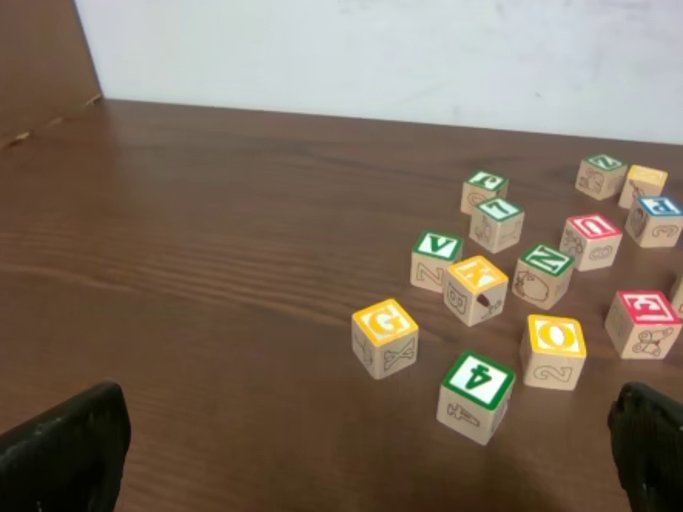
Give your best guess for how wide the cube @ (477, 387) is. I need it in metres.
Around 0.032 m
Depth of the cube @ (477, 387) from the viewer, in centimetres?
Around 25.7 cm
